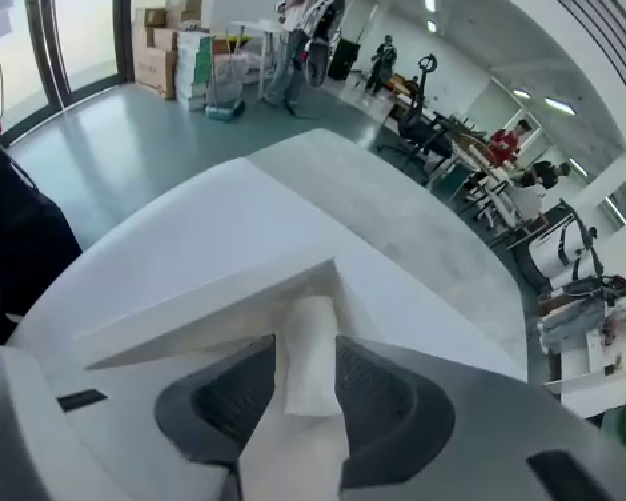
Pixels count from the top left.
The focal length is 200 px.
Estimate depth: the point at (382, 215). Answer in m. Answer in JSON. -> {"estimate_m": 0.31}
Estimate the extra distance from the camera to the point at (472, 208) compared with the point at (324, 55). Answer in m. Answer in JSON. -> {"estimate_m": 0.76}
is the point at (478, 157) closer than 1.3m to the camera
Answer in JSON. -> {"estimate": false}
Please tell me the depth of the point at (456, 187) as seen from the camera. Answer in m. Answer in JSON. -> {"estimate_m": 1.97}
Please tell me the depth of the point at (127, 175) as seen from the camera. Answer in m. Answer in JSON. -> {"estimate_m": 0.88}
